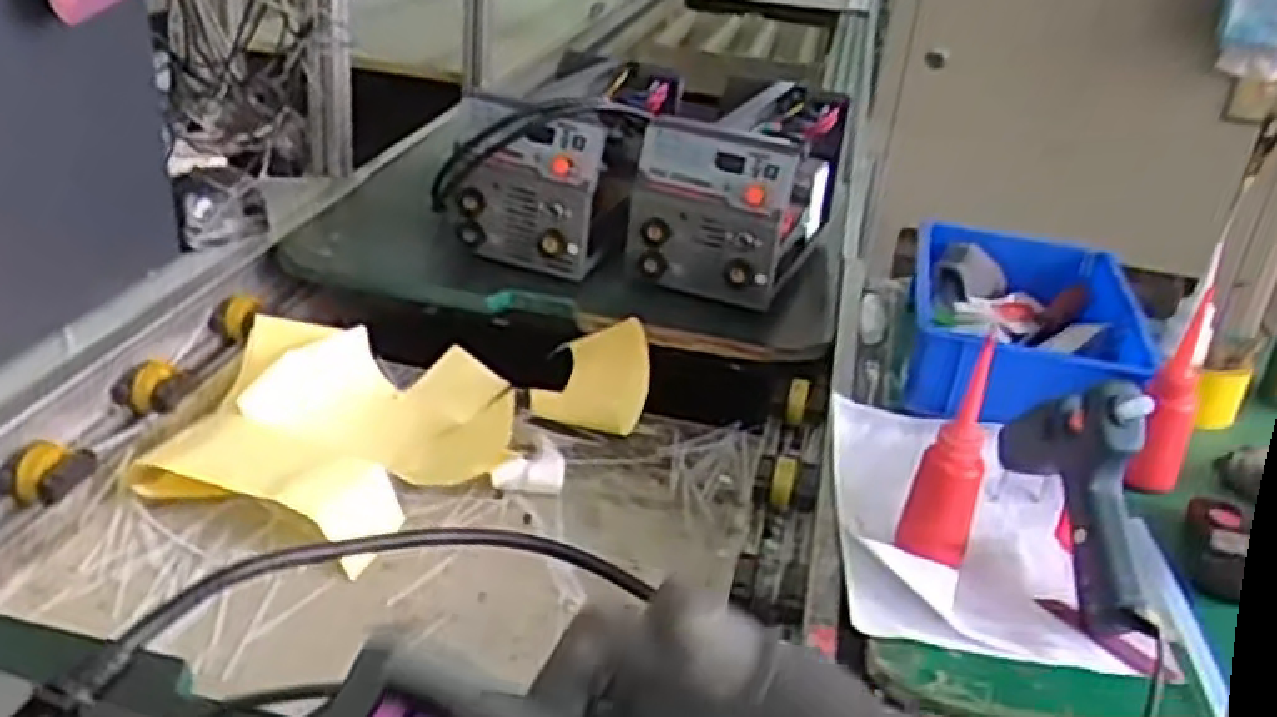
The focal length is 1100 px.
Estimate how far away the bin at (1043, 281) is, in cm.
104.3
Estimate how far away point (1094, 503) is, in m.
0.732
